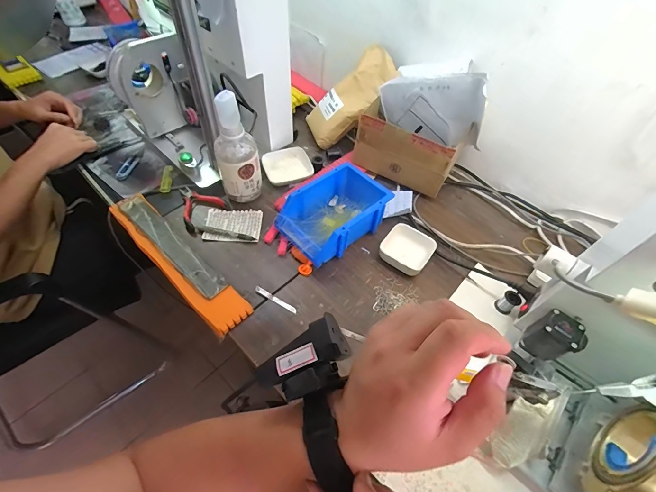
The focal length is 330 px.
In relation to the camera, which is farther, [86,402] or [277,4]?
[86,402]

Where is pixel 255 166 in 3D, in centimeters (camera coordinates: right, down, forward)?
(-13.7, -14.9, 62.0)

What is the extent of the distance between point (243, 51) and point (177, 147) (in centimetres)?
29.1

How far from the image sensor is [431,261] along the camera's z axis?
23.54 inches

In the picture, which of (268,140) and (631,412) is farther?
(268,140)

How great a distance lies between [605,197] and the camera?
0.58 meters

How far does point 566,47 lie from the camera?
52.6 cm

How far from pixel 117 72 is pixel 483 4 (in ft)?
2.21

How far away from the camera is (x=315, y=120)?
801 millimetres

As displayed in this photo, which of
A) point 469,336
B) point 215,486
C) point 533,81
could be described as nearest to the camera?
point 469,336

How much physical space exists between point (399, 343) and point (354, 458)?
0.10m

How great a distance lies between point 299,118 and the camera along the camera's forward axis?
0.87 meters

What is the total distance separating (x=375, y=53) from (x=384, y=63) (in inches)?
1.17

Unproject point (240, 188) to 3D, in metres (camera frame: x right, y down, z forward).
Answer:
(-0.170, -0.111, 0.634)

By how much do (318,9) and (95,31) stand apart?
3.287 ft

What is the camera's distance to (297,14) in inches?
31.23

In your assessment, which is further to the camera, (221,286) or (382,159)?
(382,159)

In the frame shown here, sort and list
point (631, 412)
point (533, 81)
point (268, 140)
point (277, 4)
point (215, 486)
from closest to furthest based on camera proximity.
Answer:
point (215, 486)
point (631, 412)
point (277, 4)
point (533, 81)
point (268, 140)

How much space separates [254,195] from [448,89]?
1.350 ft

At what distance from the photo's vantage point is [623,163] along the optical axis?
1.785ft

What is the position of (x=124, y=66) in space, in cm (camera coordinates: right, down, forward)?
(-40.0, -35.3, 64.1)

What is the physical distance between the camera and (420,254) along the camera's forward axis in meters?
0.58

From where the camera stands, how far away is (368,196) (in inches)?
24.59
